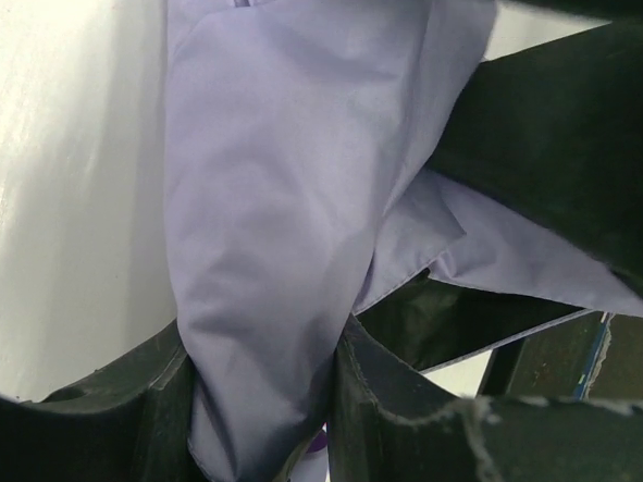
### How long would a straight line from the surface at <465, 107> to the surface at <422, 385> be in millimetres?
Just about 88 millimeters.

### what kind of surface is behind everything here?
a smooth, whitish surface

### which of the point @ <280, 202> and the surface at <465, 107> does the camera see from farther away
The surface at <465, 107> is more distant.

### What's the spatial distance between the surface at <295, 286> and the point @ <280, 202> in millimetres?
My estimate is 18 millimeters.

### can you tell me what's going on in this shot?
a piece of lavender fabric is bunched up between the dark fingers of a gripper. more of the fabric spreads out behind it, along with some black material, over a pale surface. a bit of something brown shows in the lower right corner.

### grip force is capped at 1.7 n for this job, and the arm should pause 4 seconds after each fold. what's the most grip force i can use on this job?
you can use up to 1.7 n of grip force.

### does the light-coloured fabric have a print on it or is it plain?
it's plain, with just some soft folds and creases.

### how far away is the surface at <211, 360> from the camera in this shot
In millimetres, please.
Depth: 98 millimeters.

